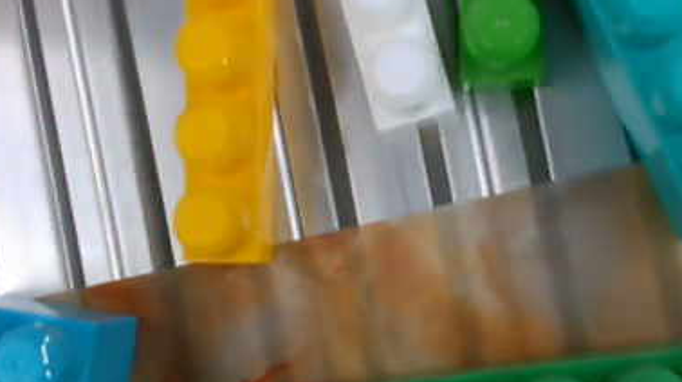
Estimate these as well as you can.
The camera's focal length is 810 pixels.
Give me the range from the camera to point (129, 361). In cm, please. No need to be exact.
34 cm
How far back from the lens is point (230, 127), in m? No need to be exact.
0.31 m
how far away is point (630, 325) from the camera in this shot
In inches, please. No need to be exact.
12 in
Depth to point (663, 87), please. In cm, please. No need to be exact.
27 cm
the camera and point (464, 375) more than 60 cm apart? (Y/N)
N
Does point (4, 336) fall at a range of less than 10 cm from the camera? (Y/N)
N
